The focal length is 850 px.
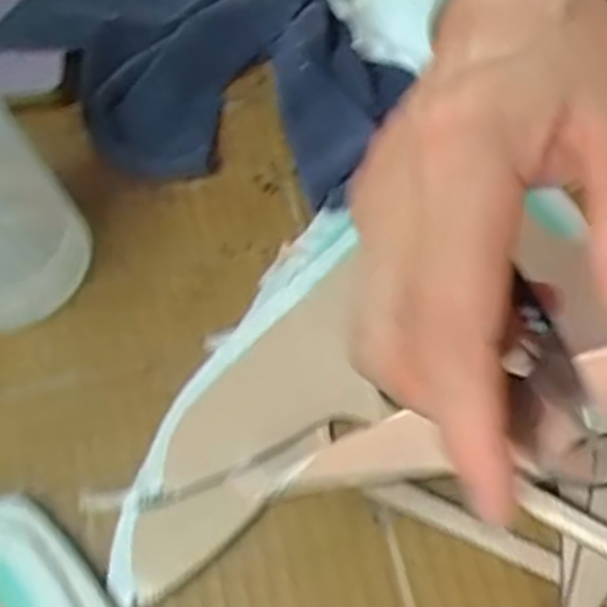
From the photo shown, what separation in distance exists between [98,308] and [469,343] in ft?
0.666

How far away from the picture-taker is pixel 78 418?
327 mm

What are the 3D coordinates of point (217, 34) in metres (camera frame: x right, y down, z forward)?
(-0.040, -0.125, 0.396)

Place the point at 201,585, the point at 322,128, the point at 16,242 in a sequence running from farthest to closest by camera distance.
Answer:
the point at 322,128
the point at 16,242
the point at 201,585

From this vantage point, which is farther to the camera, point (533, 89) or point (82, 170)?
point (82, 170)

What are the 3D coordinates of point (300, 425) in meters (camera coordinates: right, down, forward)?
(-0.001, 0.045, 0.313)

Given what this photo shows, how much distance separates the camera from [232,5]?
1.313ft

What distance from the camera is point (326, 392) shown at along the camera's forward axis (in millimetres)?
317

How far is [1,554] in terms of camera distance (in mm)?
288

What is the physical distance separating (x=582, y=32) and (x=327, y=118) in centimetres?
19.0

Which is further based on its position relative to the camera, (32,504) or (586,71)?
(32,504)

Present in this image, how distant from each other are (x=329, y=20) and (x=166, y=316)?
160 mm

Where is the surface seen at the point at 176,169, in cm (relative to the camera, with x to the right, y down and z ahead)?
(-5.7, -6.0, 37.9)

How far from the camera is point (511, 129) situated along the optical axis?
7.42 inches

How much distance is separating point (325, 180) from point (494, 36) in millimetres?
154

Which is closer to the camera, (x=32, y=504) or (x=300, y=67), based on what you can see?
(x=32, y=504)

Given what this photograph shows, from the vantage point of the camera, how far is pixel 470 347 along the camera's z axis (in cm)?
18.5

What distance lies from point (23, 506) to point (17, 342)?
0.072 metres

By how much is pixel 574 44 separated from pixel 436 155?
44 millimetres

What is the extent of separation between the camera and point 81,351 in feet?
1.113

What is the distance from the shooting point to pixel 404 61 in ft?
1.286

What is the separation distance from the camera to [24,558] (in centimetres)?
28.8

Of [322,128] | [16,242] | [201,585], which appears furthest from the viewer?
[322,128]
